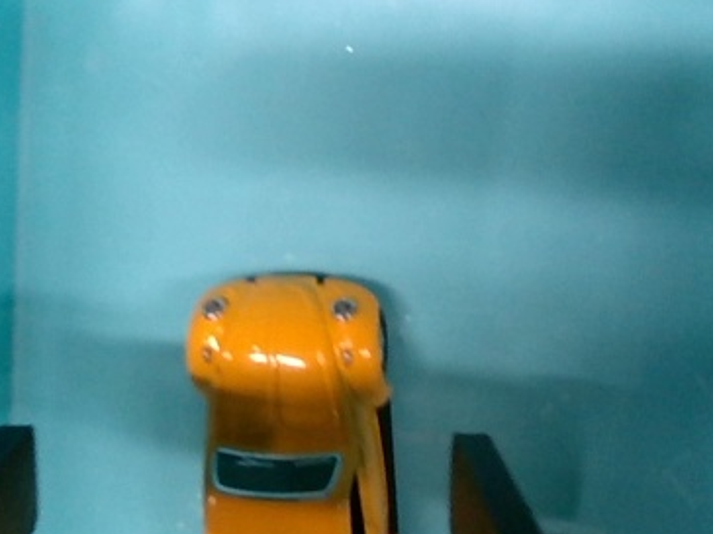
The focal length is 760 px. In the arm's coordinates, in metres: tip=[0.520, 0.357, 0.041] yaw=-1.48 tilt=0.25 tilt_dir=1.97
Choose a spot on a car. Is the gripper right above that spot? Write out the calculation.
Car: at (294, 470)
Where the gripper would land: (256, 459)
Error right in the image ≈ 0.009 m
Error up in the image ≈ -0.002 m
Image right, in the arm's axes = (cos(yaw), sin(yaw)) = (cos(-1.48), sin(-1.48)) = (0.091, -0.996)
Image up, in the arm's axes = (-sin(yaw), cos(yaw)) = (0.996, 0.091)
Move = error right * image right + error up * image up = 0.009 * (0.091, -0.996) + (-0.002) * (0.996, 0.091) = (-0.001, -0.009) m
Target = tip + move = (0.520, 0.357) + (-0.001, -0.009) = (0.519, 0.348) m
Length of the move = sqrt((-0.001)^2 + (-0.009)^2) = 0.009 m
Lined up (within 0.02 m)? 0.009 < 0.02, so yes
